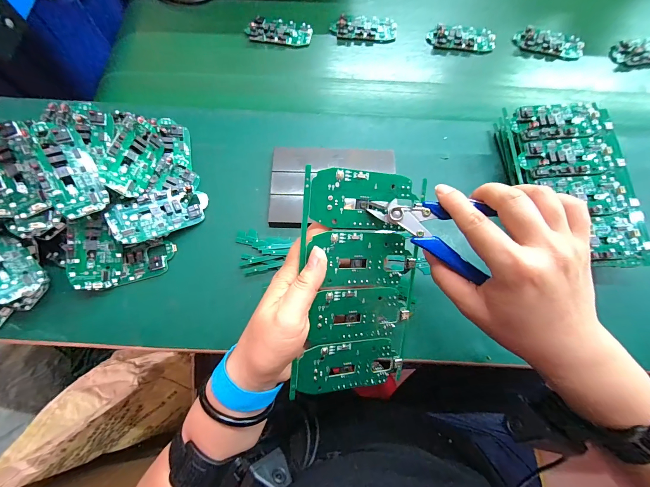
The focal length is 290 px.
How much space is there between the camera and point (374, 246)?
0.246 metres

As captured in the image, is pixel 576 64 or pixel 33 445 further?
pixel 576 64

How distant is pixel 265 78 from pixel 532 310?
16.74 inches

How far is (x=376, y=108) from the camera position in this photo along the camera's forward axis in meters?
0.403

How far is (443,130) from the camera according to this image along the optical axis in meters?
0.382

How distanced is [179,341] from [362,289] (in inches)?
7.79

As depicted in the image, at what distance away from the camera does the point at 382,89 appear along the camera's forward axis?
0.412 metres

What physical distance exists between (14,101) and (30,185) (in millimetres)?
207

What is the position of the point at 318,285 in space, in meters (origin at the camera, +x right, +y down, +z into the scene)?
(-0.005, 0.031, 0.215)

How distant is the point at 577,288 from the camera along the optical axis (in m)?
0.185

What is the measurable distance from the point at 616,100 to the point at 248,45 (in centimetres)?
53.2

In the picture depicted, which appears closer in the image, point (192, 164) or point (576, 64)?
point (192, 164)

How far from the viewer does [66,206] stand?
0.901ft

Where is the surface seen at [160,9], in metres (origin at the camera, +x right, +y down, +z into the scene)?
(-0.252, -0.358, 0.450)

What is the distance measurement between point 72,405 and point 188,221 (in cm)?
33.2

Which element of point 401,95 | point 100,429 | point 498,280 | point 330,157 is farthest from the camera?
point 100,429

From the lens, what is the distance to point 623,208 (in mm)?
312

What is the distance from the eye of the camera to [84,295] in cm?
31.1

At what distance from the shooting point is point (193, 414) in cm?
23.7

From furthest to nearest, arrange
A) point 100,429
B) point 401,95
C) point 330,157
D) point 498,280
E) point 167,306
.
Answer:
point 100,429 > point 401,95 > point 330,157 > point 167,306 > point 498,280

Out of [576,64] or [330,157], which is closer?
[330,157]

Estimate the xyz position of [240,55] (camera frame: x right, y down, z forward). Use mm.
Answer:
(-123, -276, 432)

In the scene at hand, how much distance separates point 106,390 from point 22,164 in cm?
34.2
